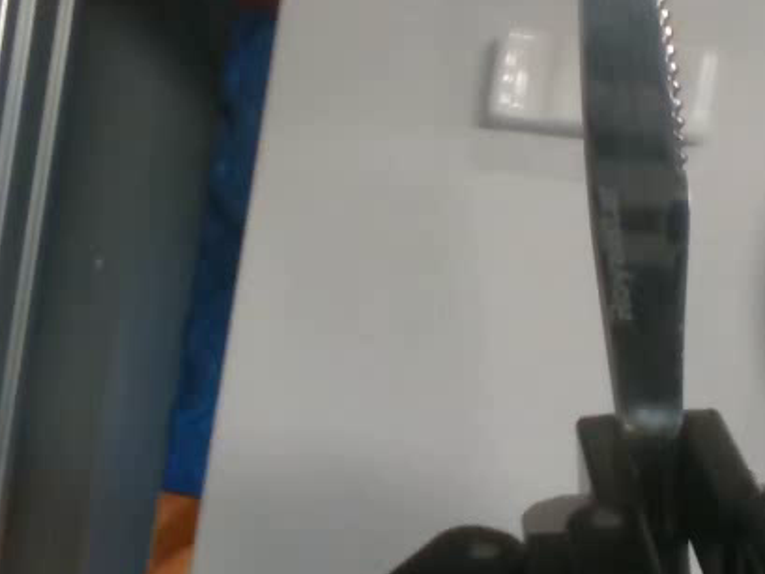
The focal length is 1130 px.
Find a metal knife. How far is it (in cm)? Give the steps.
Location: (629, 73)
Endpoints: (587, 144), (682, 136)
Span in the image = √((682 − 587)² + (144 − 136)²) = 95 px
Physical span ≈ 1.3 cm
Depth = focal length × physical span / span in the image = 1130 × 1.3 / 95 = 15.5 cm
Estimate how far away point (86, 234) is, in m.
0.661
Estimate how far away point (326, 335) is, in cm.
40.8
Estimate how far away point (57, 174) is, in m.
0.529
